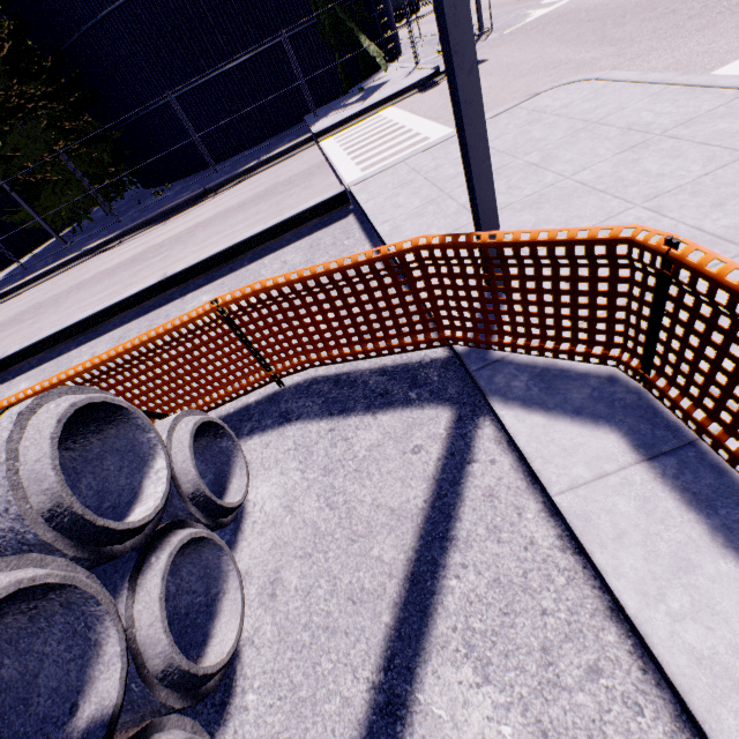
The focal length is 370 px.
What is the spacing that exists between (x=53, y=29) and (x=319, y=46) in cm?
1118

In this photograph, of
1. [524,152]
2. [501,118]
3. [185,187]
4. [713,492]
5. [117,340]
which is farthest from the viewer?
[185,187]

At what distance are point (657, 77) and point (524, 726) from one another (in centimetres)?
866

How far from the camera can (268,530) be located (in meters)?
3.10

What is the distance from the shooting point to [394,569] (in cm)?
253

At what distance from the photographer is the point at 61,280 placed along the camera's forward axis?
13633 mm

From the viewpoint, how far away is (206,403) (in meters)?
4.24

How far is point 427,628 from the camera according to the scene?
2.23 m

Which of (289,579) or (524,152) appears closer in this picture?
(289,579)

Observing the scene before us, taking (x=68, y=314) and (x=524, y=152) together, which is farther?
(x=68, y=314)

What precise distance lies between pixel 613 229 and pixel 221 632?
3.65 m

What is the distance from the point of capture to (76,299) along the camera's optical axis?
10945mm

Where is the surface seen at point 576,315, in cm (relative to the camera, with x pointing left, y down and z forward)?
(-151, -39, 269)

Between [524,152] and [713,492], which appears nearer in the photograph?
[713,492]

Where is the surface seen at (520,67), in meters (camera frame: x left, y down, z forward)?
(-4.31, -8.64, 10.58)

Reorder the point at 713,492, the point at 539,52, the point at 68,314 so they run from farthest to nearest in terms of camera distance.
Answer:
the point at 539,52
the point at 68,314
the point at 713,492

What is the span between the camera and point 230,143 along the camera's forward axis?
1766 cm

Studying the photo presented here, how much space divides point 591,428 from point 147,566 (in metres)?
2.97

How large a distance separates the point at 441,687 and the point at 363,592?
69cm

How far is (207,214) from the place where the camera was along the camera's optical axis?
12.3 meters

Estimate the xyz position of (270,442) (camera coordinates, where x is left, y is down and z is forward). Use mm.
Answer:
(1013, 753, 3793)

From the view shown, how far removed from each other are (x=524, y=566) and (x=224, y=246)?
8320 mm

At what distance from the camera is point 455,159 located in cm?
684
